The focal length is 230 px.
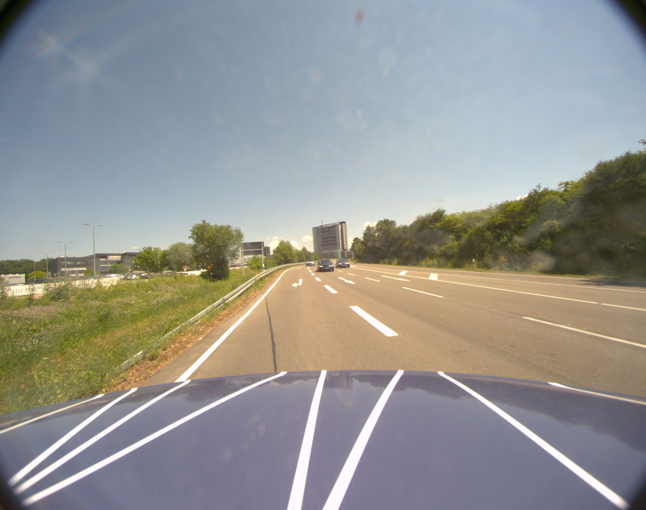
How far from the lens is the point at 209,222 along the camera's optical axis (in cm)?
2854

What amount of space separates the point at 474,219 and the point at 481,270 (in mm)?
9574

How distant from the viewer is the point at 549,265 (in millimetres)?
16546

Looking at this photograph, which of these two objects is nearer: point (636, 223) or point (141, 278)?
point (636, 223)

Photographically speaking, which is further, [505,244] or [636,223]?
[505,244]

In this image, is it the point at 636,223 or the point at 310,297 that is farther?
the point at 636,223

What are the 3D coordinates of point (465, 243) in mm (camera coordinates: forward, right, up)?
(25452, 15800, 1594)

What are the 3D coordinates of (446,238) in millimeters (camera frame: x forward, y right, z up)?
(31446, 17015, 2634)

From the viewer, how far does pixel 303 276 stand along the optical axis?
21824mm

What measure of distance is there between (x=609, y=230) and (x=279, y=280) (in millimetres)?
22233

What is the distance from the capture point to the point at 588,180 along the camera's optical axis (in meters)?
15.6

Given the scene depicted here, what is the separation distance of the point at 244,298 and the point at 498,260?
23.0 metres

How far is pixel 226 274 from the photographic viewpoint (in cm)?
3075

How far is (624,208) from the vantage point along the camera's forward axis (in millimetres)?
13682

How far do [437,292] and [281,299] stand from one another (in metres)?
6.90

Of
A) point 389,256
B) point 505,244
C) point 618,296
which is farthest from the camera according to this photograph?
point 389,256

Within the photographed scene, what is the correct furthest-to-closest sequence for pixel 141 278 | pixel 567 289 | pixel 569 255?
pixel 141 278, pixel 569 255, pixel 567 289

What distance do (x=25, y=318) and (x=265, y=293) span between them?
9485 millimetres

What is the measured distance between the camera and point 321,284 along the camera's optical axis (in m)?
14.9

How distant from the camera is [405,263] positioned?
3717 cm

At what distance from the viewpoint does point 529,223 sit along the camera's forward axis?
19390 millimetres

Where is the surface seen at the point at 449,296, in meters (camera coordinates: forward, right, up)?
(9.00, 4.98, -1.56)

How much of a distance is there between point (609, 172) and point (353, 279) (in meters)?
17.1
